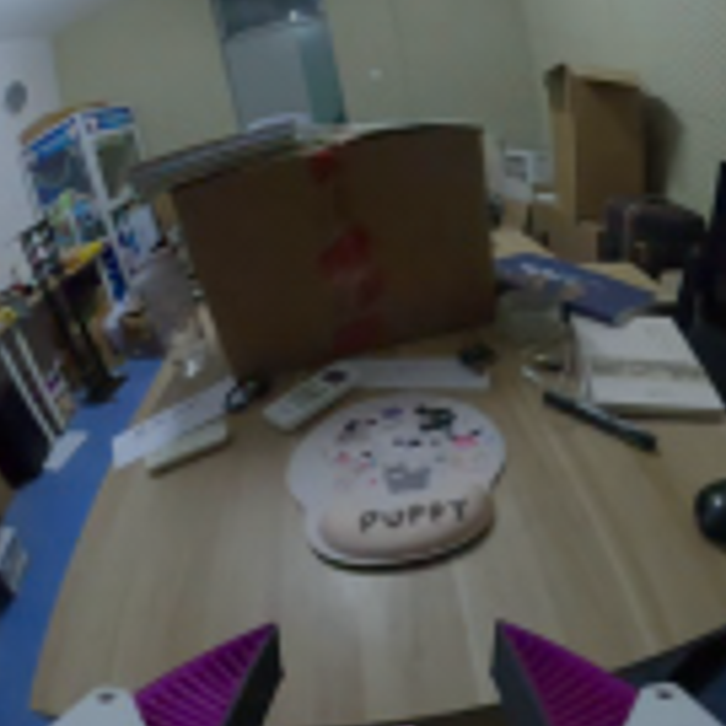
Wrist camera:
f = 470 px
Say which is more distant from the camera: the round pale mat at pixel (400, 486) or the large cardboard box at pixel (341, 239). large cardboard box
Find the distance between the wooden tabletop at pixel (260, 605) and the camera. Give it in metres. 0.359
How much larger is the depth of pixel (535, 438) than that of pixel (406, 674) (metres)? 0.197
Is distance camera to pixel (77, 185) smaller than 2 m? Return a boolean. False
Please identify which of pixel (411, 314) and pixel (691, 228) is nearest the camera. pixel (411, 314)
